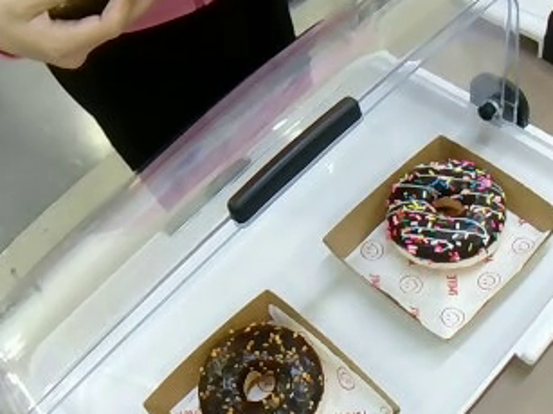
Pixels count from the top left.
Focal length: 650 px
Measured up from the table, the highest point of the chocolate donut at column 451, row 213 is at 4.6 cm.
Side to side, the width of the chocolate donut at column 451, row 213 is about 9.0 cm.
